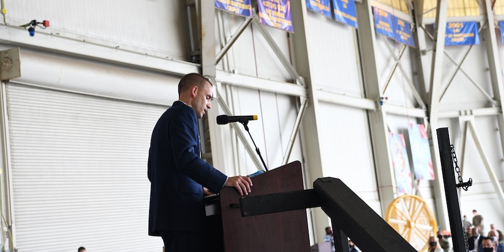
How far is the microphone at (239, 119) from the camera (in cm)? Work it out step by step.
Opposite edges: (216, 119), (257, 119)
Real span parallel to the image plane ≈ 23.9 cm
Span in pixels = 257 - 216 = 41 px
Focal length ≈ 630 px
Depth = focal length · real span / span in pixels = 630 · 23.9 / 41 = 367.2 cm
